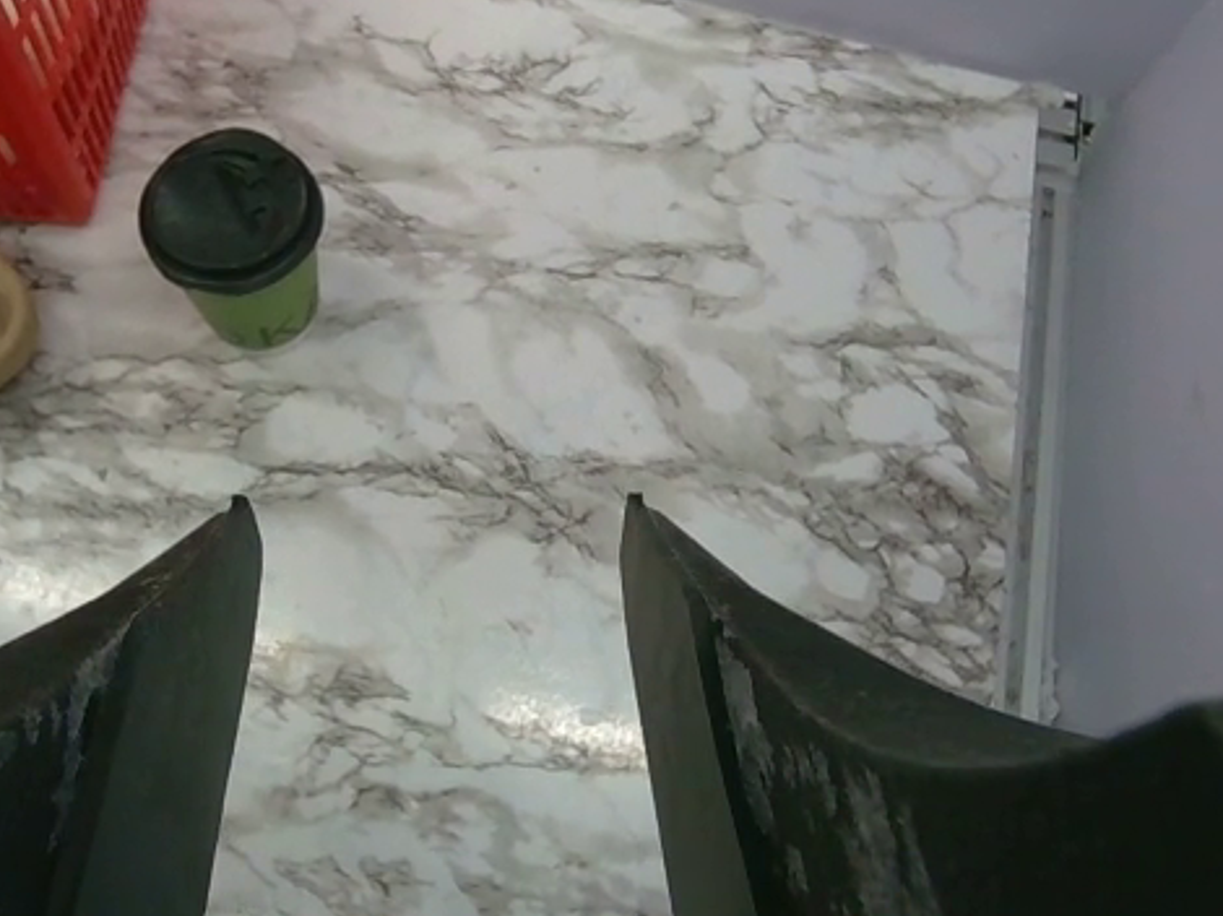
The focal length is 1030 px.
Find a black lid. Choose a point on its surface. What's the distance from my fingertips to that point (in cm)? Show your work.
Where the fingertips would meet: at (438, 533), depth ≈ 14.9 cm
Black lid: at (232, 209), depth ≈ 49.9 cm
Forward = object depth - fingertip depth = 49.9 - 14.9 = 35.0 cm
Right of the fingertips ≈ -11.5 cm
Down from the fingertips ≈ -11.2 cm
Distance = √(forward² + right² + down²) = √(35.0² + (-11.5)² + (-11.2)²) = 38.5 cm
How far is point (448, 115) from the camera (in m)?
0.666
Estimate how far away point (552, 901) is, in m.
0.488
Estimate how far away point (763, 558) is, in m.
0.556
